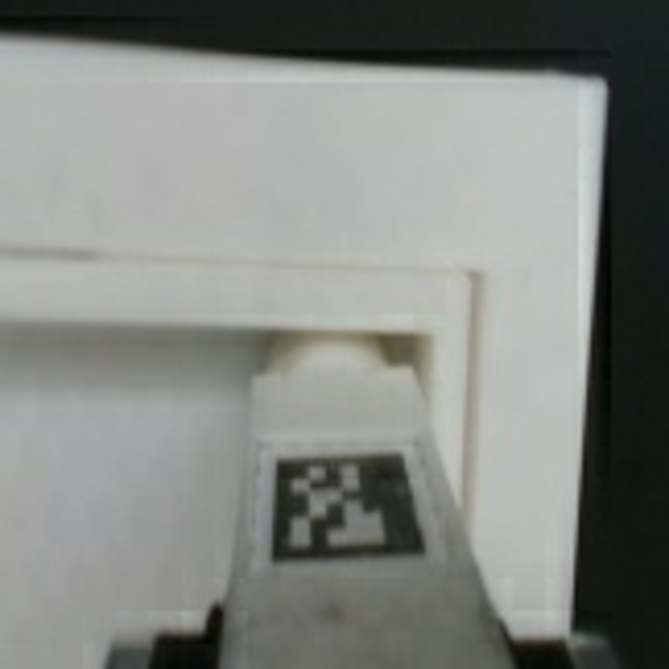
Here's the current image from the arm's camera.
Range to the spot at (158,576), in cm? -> 15.7
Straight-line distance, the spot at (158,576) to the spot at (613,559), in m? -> 0.111
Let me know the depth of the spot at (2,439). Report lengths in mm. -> 151
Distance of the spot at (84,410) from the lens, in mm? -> 151
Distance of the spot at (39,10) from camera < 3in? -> No.
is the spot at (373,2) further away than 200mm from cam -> No.
